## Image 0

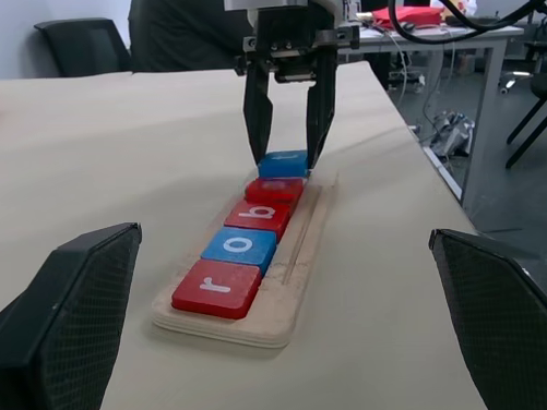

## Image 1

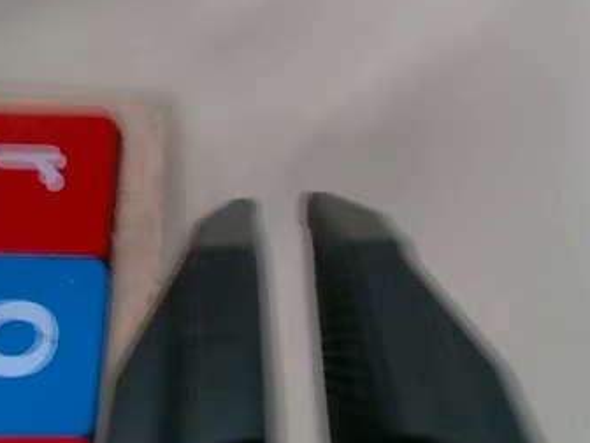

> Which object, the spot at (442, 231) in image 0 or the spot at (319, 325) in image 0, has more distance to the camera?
The spot at (319, 325) in image 0.
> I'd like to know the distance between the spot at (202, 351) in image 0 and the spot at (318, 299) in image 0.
About 2.3 inches.
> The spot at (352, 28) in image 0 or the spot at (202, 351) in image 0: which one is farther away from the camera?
The spot at (352, 28) in image 0.
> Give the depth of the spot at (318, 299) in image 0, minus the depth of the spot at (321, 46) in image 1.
1.5 inches.
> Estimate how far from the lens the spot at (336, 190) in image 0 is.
About 11.8 inches.
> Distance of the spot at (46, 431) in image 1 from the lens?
About 4.4 inches.
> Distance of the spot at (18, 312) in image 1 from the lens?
About 4.7 inches.
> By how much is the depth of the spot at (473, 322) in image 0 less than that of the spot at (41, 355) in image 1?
1.3 inches.
